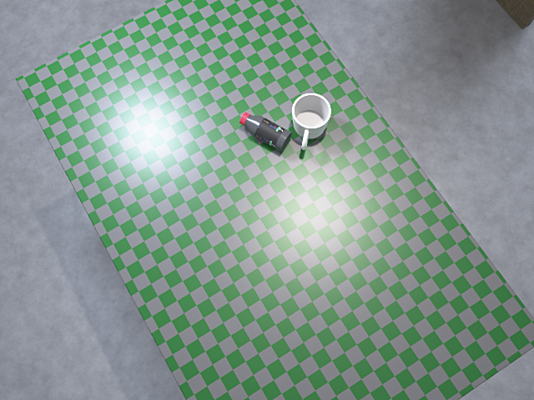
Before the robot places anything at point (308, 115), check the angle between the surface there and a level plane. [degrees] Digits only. 1
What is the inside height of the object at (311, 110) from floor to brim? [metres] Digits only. 0.065
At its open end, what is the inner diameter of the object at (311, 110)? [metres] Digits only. 0.078
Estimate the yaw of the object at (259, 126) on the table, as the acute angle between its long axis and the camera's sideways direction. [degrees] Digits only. 32
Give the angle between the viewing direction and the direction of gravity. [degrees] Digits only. 17
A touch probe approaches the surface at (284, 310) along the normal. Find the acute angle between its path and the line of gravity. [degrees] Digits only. 0
